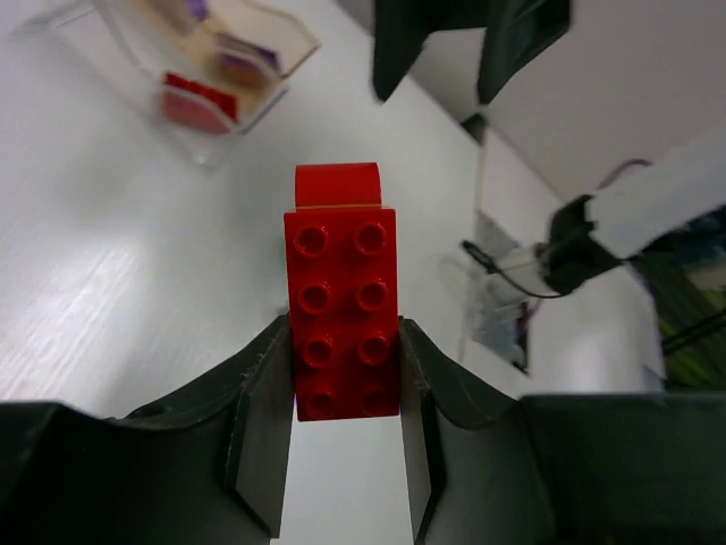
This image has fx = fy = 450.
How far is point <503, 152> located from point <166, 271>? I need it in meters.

0.602

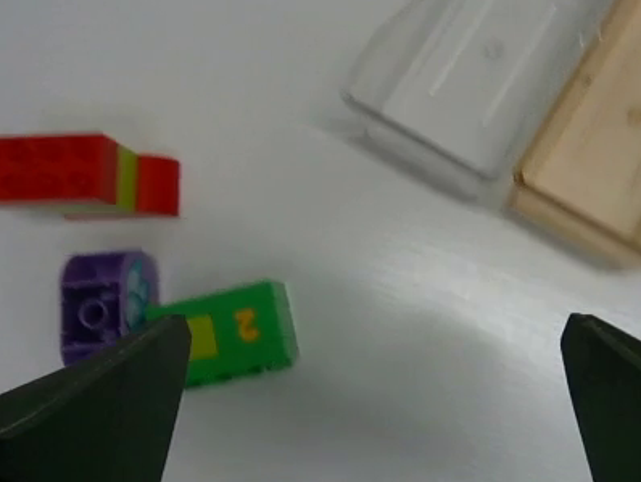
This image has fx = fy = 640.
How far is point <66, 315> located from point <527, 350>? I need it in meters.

0.223

